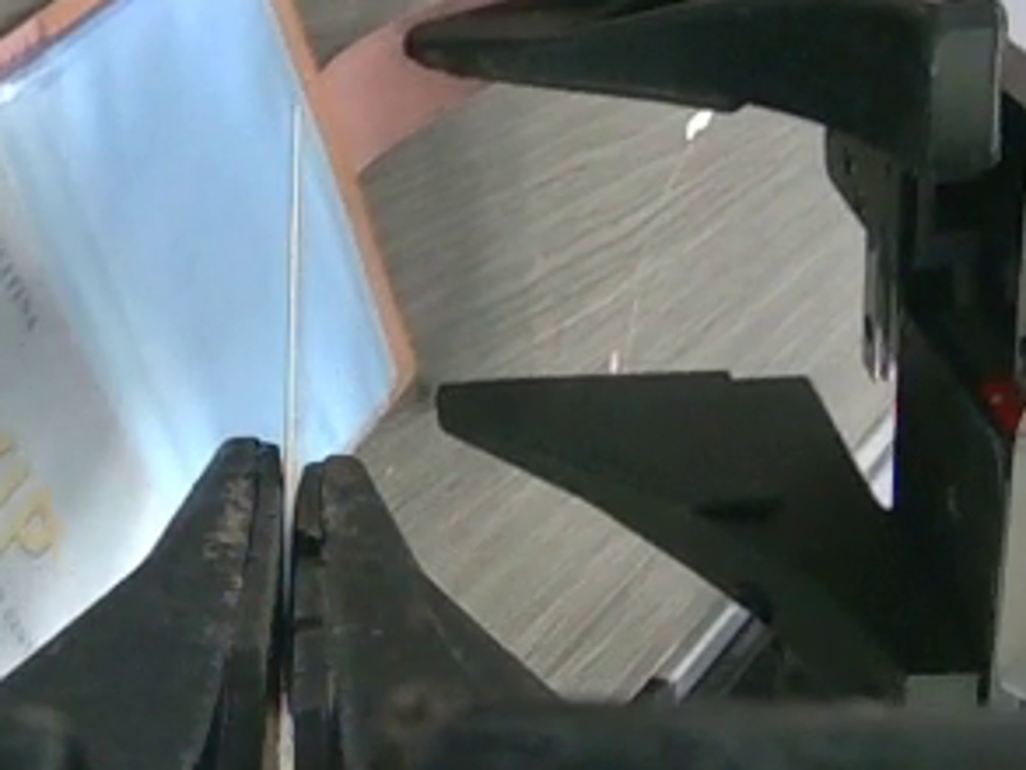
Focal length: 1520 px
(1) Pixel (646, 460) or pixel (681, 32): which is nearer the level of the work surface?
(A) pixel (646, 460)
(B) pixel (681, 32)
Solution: A
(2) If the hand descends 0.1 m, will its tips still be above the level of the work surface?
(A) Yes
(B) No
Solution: B
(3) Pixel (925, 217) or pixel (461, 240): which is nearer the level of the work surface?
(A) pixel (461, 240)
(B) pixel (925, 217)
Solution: A
